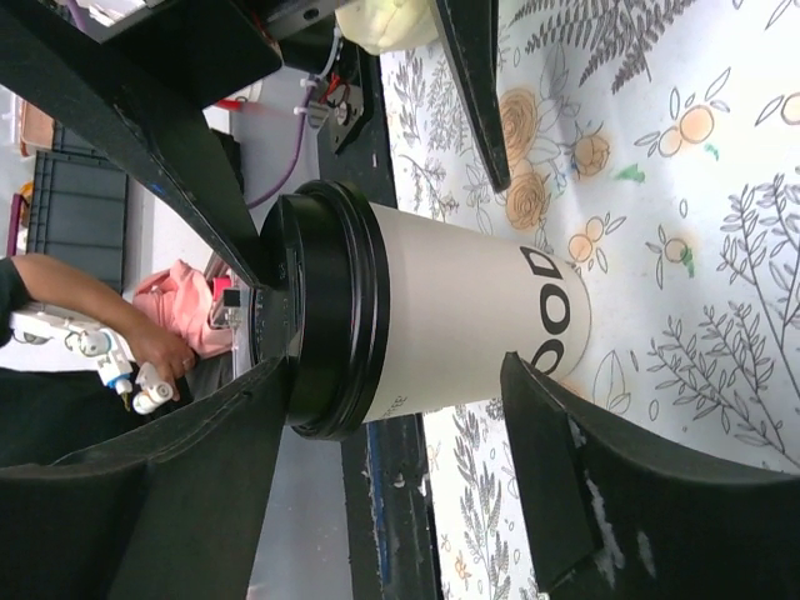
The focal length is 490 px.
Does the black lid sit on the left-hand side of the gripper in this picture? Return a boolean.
true
